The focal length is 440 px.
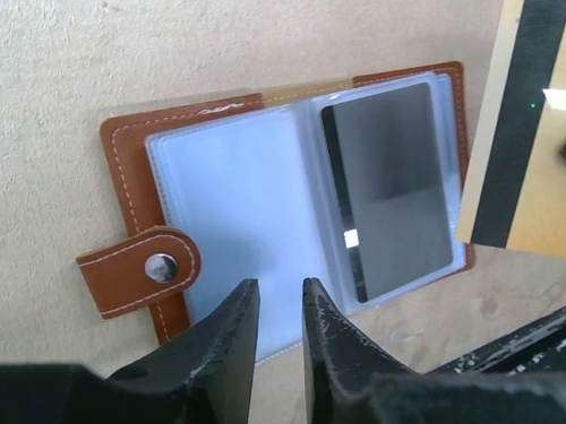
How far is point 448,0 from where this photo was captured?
0.651ft

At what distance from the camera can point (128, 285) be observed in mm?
141

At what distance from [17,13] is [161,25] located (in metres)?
0.041

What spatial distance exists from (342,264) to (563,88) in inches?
3.95

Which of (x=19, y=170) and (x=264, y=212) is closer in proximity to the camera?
(x=19, y=170)

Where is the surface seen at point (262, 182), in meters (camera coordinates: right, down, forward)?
(-0.008, -0.011, 0.162)

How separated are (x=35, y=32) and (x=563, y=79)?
0.523ft

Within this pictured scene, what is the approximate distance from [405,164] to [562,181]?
0.206ft

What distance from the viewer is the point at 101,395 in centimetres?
3.5

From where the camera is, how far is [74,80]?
142 millimetres

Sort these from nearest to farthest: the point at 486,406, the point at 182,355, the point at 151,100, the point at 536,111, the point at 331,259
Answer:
1. the point at 486,406
2. the point at 182,355
3. the point at 536,111
4. the point at 151,100
5. the point at 331,259

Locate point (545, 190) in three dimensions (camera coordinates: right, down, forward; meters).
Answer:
(0.086, -0.007, 0.140)

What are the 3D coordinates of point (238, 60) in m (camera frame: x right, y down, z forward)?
(-0.016, -0.056, 0.163)

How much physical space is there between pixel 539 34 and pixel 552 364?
23.4 cm

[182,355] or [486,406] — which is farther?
[182,355]

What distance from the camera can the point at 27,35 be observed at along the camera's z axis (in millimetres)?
135

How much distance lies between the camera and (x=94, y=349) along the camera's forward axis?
158 mm

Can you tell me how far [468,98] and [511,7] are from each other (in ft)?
0.304

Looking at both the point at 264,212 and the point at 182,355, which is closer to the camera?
the point at 182,355

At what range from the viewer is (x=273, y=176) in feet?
0.536

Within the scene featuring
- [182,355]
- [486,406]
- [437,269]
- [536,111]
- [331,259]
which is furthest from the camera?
[437,269]

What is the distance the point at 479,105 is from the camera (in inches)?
8.52

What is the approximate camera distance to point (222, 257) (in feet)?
0.523
